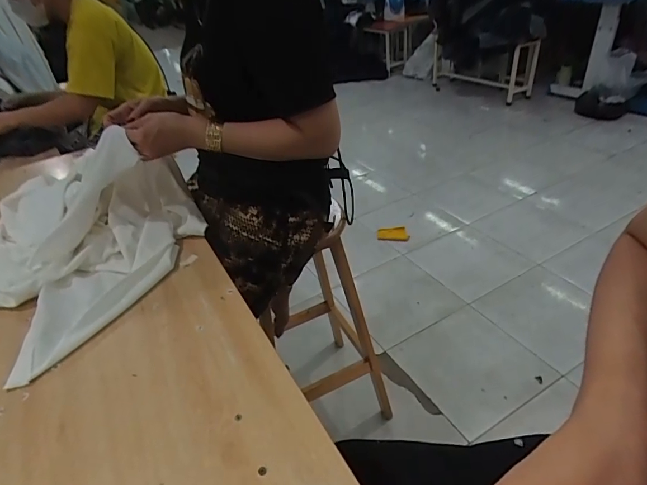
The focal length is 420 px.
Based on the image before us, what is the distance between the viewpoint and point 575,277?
1.620 m

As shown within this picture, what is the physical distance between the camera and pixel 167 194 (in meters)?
0.780

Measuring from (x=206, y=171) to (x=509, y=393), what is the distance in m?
1.107

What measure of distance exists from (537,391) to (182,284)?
1.148 meters

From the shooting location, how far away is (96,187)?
2.188ft

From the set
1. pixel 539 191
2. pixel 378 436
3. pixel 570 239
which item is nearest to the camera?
pixel 378 436

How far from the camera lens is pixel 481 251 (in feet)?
5.956

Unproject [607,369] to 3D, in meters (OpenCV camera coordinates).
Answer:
(0.174, 0.078, 0.256)

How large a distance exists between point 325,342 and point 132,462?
110.6 cm

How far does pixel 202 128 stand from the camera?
0.659 metres

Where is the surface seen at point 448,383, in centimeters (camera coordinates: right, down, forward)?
(40.3, 45.4, 134.2)

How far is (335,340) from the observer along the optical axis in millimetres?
1499

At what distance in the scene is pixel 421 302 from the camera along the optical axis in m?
1.623

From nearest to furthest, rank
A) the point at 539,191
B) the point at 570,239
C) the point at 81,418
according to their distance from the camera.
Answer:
the point at 81,418 → the point at 570,239 → the point at 539,191

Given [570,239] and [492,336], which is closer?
[492,336]

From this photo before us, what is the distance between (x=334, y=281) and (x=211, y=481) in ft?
4.357

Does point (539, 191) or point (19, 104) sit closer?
point (19, 104)

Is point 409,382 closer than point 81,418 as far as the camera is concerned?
No

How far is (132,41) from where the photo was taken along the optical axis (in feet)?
4.357

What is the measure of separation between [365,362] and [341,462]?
2.507ft

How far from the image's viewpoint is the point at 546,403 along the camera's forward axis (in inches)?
48.71

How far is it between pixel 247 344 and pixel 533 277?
144.4cm

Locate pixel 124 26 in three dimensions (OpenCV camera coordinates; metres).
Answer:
(-0.615, -0.666, 1.281)
